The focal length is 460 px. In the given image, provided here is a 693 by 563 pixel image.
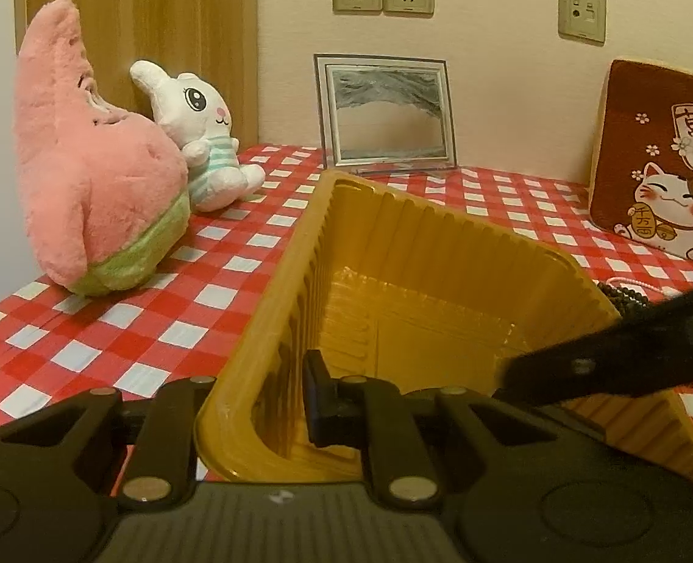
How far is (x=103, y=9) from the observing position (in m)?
0.354

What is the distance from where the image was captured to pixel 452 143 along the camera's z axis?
0.682 m

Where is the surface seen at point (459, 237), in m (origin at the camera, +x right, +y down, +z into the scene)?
(0.084, -0.032, 0.330)

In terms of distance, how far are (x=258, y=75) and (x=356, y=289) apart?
600 millimetres

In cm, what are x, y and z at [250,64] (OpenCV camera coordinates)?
(-15.9, -37.8, 71.4)

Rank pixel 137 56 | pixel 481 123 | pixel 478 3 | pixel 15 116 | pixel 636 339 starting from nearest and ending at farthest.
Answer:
pixel 636 339 < pixel 15 116 < pixel 137 56 < pixel 478 3 < pixel 481 123

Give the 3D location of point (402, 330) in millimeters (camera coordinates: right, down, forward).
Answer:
(37, 32, 292)

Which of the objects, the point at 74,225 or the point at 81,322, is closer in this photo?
the point at 74,225

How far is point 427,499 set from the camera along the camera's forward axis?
62mm

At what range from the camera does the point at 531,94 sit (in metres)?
0.674

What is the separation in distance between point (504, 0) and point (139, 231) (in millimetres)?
665

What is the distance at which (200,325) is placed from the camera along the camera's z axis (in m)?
0.320

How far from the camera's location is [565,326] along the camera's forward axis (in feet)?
0.926

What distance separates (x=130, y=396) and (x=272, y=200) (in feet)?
1.147

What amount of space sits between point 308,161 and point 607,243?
465 millimetres

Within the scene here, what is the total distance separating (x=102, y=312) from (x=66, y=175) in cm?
11.2

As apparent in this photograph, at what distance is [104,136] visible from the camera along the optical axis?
0.943 ft

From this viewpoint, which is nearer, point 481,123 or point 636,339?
point 636,339

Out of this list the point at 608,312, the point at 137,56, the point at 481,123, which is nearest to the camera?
the point at 608,312

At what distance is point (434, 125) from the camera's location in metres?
0.665

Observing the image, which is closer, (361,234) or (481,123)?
(361,234)

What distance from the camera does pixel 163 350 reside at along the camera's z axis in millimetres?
290

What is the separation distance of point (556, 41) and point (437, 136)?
276mm
